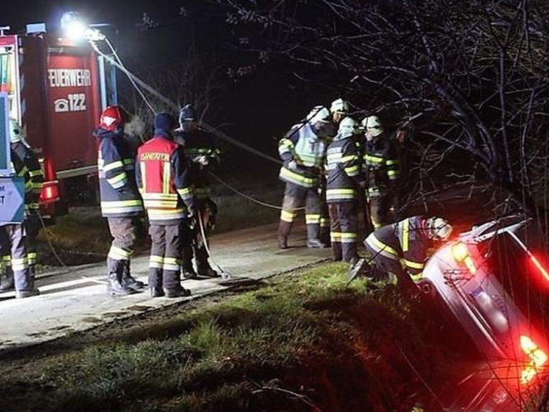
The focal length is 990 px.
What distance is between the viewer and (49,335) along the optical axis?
28.2 ft

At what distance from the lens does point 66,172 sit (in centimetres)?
1375

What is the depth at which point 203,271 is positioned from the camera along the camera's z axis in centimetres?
1108

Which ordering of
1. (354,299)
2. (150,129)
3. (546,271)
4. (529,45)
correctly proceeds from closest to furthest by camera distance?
(529,45) → (546,271) → (354,299) → (150,129)

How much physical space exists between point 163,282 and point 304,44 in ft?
14.4

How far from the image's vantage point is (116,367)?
23.7 feet

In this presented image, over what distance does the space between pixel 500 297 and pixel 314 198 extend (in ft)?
16.1

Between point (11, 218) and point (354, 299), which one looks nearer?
point (11, 218)

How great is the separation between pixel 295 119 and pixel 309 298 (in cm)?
2126

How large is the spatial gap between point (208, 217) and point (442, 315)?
9.79 feet

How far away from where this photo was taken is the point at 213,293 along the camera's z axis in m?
10.1

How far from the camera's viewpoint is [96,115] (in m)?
14.5

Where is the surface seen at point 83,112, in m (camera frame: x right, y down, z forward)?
(-2.73, -1.35, 14.19)

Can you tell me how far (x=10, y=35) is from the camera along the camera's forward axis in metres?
12.8

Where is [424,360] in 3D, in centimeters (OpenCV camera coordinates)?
(140, 144, 914)

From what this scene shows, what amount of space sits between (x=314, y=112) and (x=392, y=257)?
5.53 feet

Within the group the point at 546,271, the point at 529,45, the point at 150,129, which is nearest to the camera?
the point at 529,45

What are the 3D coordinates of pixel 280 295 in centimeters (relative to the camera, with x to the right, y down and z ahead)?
(6, 88, 975)

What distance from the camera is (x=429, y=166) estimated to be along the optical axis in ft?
19.4

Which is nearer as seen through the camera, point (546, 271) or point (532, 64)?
point (532, 64)

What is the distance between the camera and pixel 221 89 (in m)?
25.5

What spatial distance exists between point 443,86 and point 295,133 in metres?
6.79

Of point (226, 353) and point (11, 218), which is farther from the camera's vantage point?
point (226, 353)
